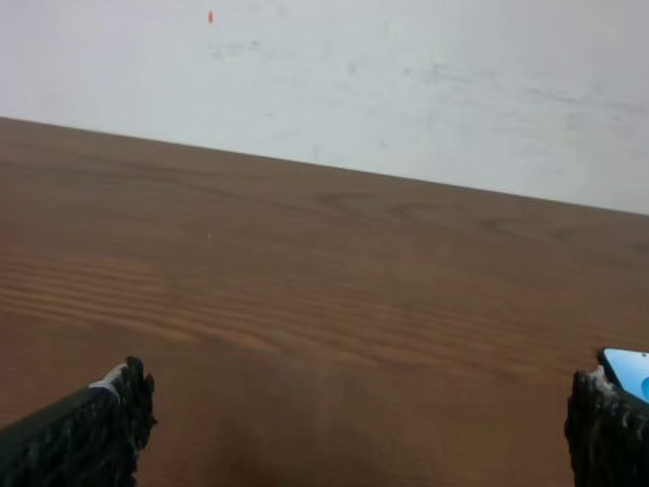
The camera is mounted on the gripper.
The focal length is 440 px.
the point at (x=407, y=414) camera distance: 11in.
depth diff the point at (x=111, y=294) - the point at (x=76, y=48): -9in.
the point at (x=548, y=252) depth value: 19in.
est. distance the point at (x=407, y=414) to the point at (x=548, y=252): 12in.
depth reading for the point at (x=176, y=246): 17in.
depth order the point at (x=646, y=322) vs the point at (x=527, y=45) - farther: The point at (x=527, y=45).
